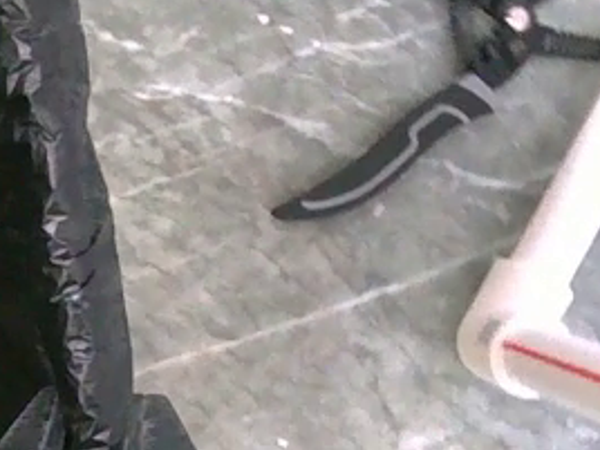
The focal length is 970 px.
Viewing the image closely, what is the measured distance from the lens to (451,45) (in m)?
0.428

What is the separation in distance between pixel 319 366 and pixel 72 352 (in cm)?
31.3

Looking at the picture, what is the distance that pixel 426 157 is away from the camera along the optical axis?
0.428 metres

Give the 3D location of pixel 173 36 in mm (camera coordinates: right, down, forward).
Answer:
(-53, -77, 403)

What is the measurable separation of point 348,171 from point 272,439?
0.120m

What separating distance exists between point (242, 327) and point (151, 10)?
13.8 centimetres

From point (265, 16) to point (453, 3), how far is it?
78 mm

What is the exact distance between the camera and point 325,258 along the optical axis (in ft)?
1.383

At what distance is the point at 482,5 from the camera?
1.393 ft

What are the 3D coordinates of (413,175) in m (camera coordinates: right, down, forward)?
(0.046, -0.020, 0.428)

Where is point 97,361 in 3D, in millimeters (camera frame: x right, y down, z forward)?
(-25, 17, 117)

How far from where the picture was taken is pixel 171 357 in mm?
409

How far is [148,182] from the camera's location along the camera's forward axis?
40.4cm

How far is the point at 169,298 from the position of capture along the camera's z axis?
408mm

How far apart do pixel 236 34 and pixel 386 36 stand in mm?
63

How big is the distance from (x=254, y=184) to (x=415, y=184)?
0.069 metres

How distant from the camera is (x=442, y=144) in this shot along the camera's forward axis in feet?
1.409

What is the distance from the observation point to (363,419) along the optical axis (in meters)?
0.429
